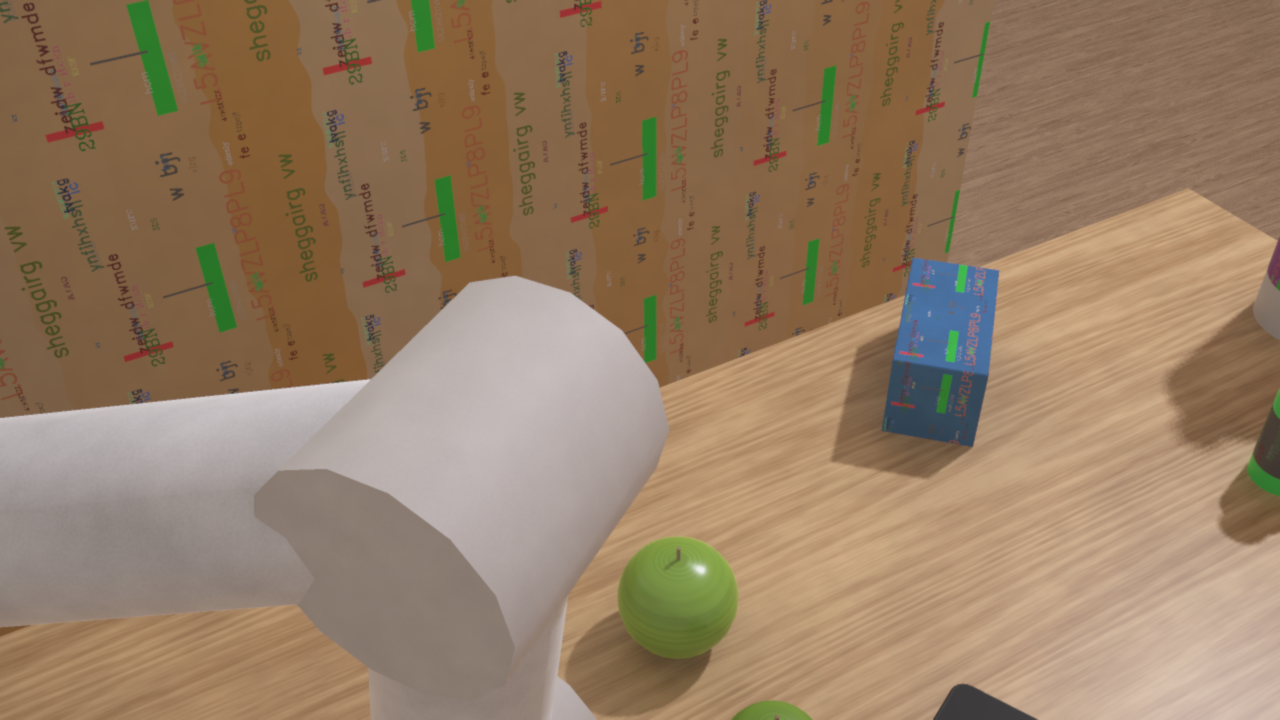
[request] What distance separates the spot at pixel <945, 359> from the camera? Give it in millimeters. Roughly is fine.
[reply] The camera sees the spot at pixel <945, 359> at a depth of 912 mm.
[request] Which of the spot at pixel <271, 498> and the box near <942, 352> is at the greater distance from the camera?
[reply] Between the spot at pixel <271, 498> and the box near <942, 352>, the more distant from the lens is the box near <942, 352>.
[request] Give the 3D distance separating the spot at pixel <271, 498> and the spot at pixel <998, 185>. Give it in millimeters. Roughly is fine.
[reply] distance from the spot at pixel <271, 498> to the spot at pixel <998, 185> is roughly 2803 mm
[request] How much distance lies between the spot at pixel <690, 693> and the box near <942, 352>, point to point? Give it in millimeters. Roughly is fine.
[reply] As the crow flies, the spot at pixel <690, 693> to the box near <942, 352> is 317 mm.
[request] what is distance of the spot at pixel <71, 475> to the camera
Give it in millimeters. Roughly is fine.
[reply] The distance between the camera and the spot at pixel <71, 475> comes out to 429 mm.
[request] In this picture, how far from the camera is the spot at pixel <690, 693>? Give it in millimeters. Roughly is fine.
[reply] In camera coordinates, the spot at pixel <690, 693> has a depth of 777 mm.
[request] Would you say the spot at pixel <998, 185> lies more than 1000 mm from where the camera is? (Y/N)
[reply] Y.
